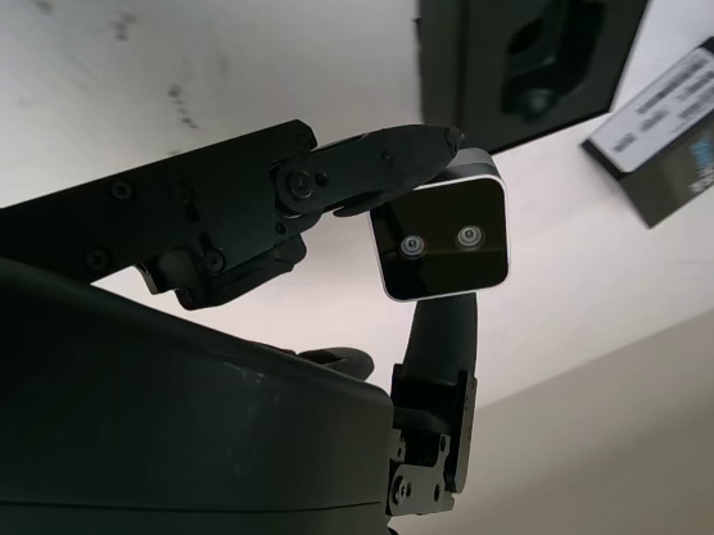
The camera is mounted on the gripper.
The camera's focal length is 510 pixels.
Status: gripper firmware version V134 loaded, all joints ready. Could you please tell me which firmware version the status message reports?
V134

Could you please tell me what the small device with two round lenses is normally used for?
Capturing images or sensing depth

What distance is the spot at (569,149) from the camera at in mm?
298 mm

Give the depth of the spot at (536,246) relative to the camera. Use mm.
370 mm

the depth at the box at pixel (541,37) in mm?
191 mm

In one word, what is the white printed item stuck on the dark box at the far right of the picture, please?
Label

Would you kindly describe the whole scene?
A dark robotic hand with jointed fingers is holding a small rounded device with a glossy black face and a silvery rim. Behind it is a pale surface with some dark smudges. A dark block-like object and a dark box with a white printed label sit toward the upper right.

